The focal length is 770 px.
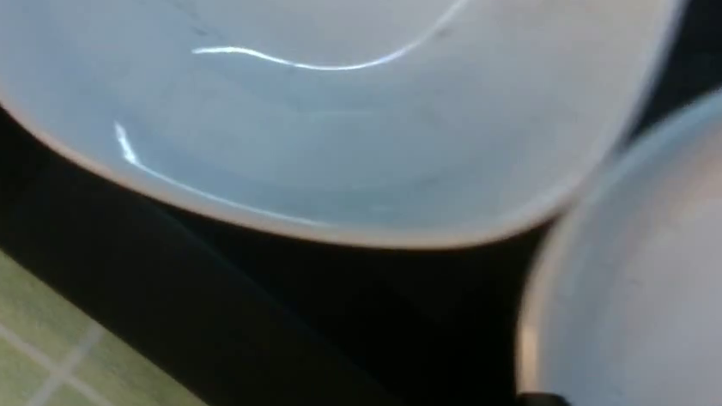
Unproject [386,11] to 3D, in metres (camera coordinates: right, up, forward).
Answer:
(0.005, 0.037, 0.152)

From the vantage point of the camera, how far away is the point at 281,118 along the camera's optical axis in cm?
14.8

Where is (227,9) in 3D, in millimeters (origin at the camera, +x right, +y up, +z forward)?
(-26, 37, 153)

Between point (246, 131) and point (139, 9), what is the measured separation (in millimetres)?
31

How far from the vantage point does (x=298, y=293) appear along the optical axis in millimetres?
165

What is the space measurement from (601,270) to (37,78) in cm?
11.1

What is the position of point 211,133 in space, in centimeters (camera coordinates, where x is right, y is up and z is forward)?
(-2.8, 1.3, 14.7)

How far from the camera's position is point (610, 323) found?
0.16m

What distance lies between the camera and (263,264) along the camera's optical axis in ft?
0.53

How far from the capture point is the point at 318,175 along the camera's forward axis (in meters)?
0.14

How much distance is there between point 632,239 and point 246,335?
0.259 feet

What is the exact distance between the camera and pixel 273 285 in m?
0.16

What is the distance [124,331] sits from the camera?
6.08 inches

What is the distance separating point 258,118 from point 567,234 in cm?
6.2

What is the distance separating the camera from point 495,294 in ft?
0.55

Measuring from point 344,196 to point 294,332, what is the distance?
0.111ft

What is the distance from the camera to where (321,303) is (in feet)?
0.54

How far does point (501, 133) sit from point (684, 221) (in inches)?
1.77
